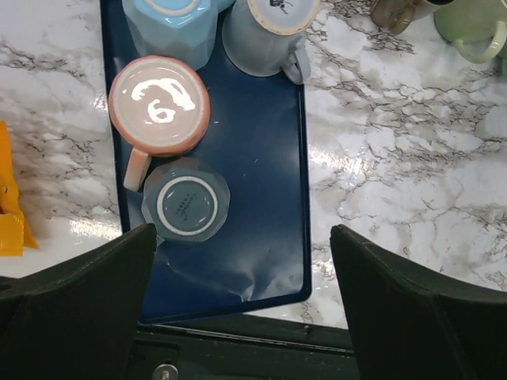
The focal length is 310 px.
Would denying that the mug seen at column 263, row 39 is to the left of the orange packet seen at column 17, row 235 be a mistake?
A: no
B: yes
A
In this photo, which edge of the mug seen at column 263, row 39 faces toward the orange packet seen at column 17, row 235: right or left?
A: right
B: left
B
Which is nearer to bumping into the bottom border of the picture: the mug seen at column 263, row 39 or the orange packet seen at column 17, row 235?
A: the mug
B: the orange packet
B
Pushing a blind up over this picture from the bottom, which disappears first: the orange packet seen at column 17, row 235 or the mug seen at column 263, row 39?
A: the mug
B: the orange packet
B
